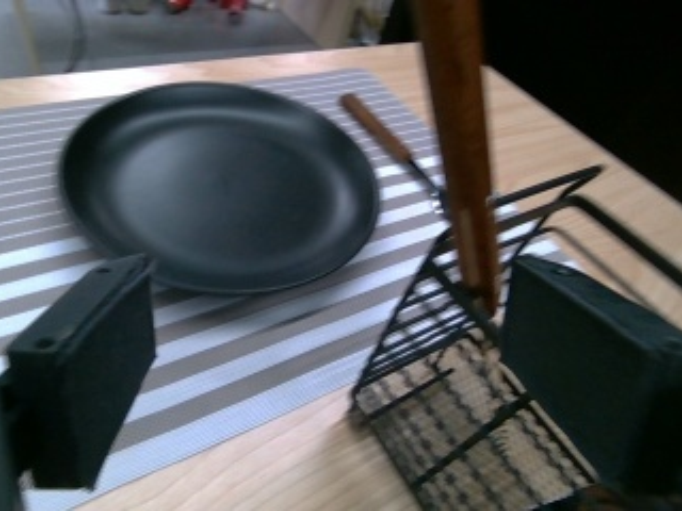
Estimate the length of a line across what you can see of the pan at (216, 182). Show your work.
Physical size: about 20.1 cm
Opposite edges: (60, 188), (376, 188)
Size in the image = 376 - 60 = 316 px
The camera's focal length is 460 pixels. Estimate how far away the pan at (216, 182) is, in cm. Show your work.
Depth = focal length * physical size / size in the image = 460 * 20.1 / 316 = 29.3 cm
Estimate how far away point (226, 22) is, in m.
2.03
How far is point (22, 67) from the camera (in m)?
1.55
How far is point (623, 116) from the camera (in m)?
1.01
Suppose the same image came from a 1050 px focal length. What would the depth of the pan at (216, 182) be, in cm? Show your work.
Depth = focal length * physical size / size in the image = 1050 * 20.1 / 316 = 66.8 cm
